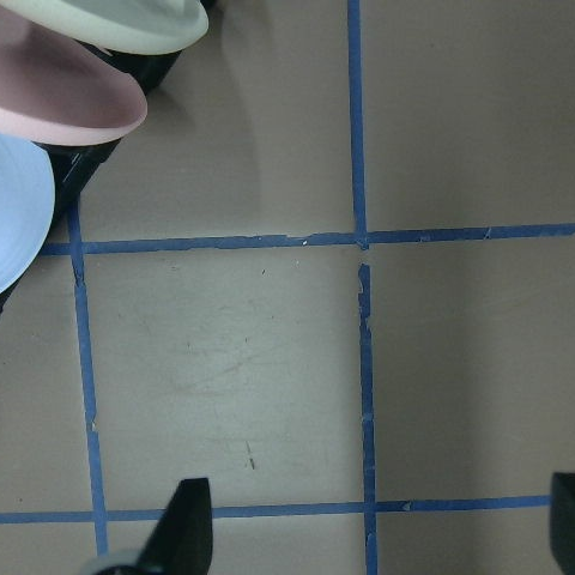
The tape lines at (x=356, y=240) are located 32.2 centimeters from the end effector's fingertips.
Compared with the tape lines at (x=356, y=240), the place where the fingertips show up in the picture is lower.
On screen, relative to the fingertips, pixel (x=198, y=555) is lower.
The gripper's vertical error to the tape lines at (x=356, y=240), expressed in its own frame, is 6.4 centimeters up.
